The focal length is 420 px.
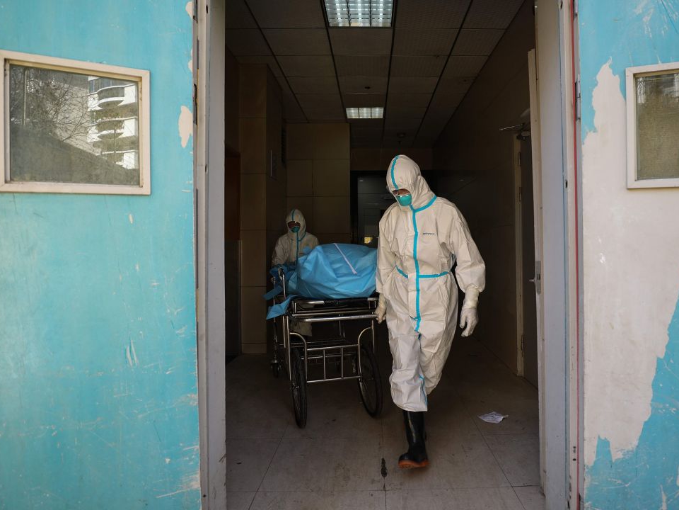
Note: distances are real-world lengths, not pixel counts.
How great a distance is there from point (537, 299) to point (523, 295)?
177cm

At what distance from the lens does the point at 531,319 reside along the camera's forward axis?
3.21 m

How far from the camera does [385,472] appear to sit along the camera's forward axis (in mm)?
2081

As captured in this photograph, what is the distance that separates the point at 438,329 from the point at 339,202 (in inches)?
170

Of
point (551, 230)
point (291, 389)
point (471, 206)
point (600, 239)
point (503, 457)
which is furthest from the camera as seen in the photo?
point (471, 206)

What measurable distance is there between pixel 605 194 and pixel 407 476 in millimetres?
1559

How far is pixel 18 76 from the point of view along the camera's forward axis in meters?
1.45

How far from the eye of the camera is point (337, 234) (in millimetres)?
6293

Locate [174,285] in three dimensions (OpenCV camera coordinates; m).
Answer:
(-0.56, 0.11, 1.51)

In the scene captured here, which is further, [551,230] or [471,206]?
[471,206]

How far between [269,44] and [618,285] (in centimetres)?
372

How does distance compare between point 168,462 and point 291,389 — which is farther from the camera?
point 291,389

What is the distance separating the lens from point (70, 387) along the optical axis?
147 centimetres

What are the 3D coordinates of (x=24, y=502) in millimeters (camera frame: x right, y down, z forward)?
(-999, 791, 1454)

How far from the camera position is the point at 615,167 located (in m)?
1.35

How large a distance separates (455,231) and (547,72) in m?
0.84

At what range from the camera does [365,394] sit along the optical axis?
2808mm

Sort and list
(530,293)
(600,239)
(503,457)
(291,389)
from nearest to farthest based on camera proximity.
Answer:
(600,239) < (503,457) < (291,389) < (530,293)

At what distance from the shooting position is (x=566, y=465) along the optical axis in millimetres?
1517

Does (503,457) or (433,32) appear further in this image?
(433,32)

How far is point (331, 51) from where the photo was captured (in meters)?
4.07

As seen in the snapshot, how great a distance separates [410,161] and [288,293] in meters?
1.52

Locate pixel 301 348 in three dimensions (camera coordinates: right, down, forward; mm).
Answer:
(-241, 616, 2830)
